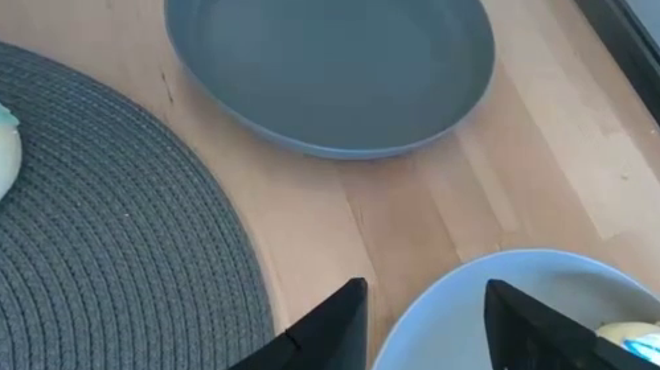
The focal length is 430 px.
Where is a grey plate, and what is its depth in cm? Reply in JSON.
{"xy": [351, 75], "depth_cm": 25.7}
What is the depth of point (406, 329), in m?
0.188
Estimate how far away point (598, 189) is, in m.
0.269
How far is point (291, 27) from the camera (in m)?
0.262
